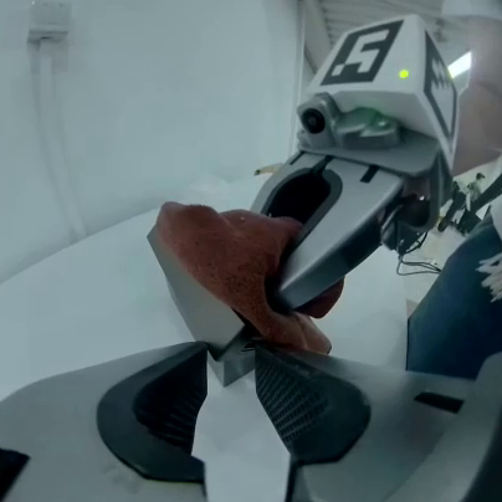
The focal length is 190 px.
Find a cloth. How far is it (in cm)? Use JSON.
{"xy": [250, 256], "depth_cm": 8.6}
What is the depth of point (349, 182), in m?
0.090
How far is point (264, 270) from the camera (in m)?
0.089
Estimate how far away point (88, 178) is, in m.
0.364
